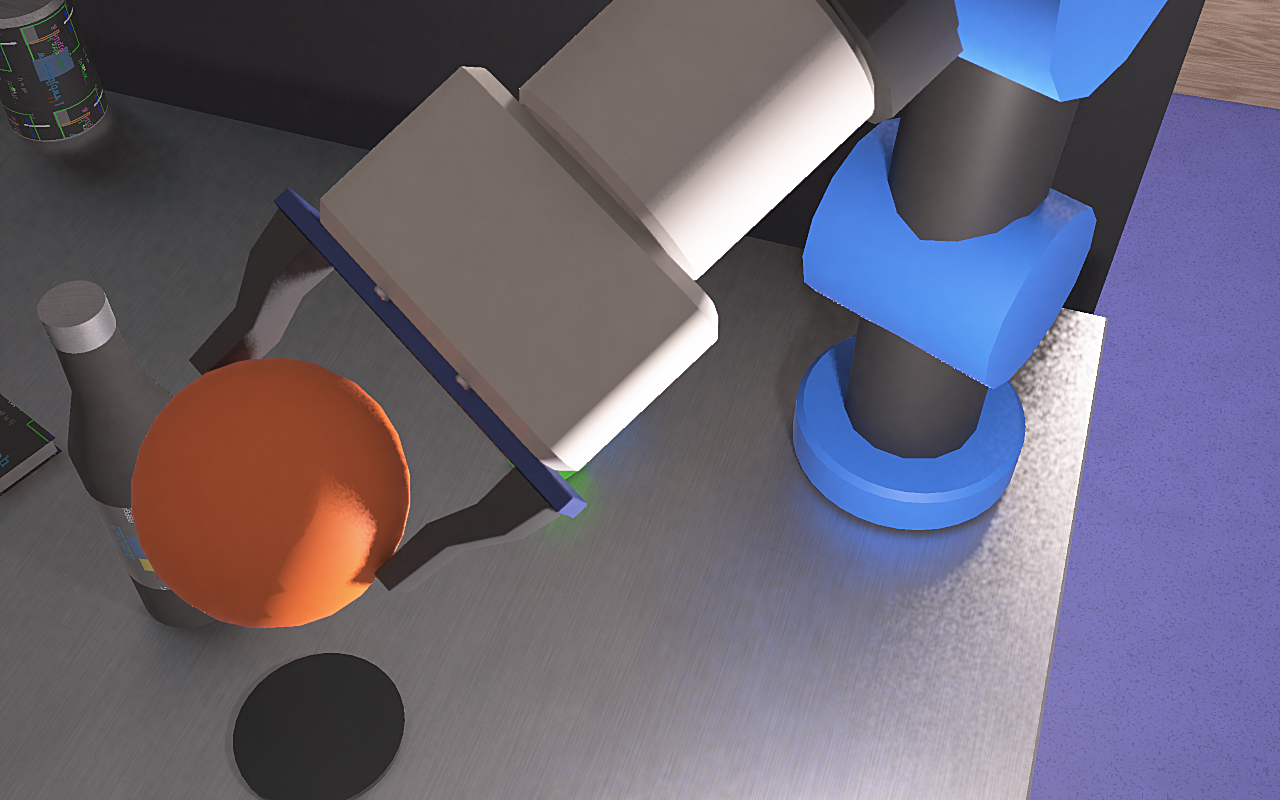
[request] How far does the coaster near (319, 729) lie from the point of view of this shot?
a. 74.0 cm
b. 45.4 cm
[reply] a
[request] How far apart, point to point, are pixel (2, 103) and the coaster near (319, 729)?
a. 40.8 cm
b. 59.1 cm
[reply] b
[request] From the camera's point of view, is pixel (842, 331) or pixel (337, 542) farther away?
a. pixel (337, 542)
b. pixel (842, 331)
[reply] b
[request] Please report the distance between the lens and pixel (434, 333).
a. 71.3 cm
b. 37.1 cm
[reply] b
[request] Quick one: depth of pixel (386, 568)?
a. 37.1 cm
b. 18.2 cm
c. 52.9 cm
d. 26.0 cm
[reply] a
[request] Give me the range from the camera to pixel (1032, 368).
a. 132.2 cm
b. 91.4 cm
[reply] b
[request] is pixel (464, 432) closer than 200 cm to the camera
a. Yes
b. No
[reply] a
